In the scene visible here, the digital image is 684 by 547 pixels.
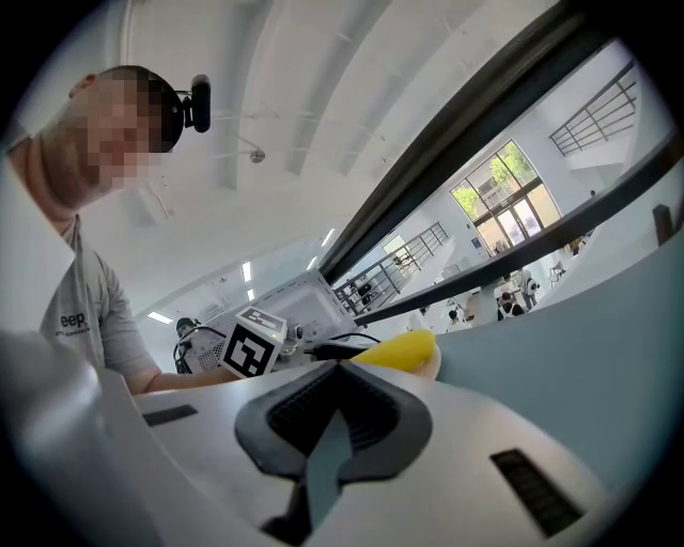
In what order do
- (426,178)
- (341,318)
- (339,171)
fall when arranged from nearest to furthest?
(426,178)
(341,318)
(339,171)

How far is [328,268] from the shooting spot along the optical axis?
0.485 metres

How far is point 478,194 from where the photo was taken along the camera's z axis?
15.050ft

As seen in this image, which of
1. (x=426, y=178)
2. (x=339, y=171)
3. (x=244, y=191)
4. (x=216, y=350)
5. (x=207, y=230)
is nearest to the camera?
(x=426, y=178)

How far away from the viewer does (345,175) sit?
12.913 feet

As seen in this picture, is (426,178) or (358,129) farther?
(358,129)

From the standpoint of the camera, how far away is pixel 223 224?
213.8cm

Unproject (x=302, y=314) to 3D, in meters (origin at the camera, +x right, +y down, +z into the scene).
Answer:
(-0.099, 0.096, 0.404)

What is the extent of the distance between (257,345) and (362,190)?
4.576 m

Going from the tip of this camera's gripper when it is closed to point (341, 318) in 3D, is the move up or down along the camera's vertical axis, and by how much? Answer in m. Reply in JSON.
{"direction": "down", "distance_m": 0.066}

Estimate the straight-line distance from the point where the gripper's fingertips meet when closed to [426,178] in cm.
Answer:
26.1

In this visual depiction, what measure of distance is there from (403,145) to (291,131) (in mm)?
3354

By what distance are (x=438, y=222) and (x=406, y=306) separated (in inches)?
272.98

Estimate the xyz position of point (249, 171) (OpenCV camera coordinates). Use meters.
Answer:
(-1.636, -1.887, 2.343)

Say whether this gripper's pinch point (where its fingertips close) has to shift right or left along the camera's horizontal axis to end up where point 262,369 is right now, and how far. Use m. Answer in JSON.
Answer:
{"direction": "left", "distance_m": 0.076}

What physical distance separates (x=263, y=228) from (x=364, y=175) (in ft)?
11.956

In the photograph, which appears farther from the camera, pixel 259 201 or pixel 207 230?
pixel 259 201

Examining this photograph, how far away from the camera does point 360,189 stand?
13.058ft

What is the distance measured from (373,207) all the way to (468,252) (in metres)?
7.140

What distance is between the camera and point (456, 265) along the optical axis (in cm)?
578.4

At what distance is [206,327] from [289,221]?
2.691 m

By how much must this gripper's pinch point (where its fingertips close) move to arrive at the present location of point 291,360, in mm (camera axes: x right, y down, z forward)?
(-53, 46, 68)

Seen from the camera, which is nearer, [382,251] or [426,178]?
[426,178]

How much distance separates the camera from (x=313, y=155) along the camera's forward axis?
2.922 meters

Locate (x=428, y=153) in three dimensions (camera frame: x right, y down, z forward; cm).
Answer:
(12.1, -17.4, 17.7)

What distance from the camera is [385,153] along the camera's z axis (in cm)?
385.0

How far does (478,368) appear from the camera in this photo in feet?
0.390
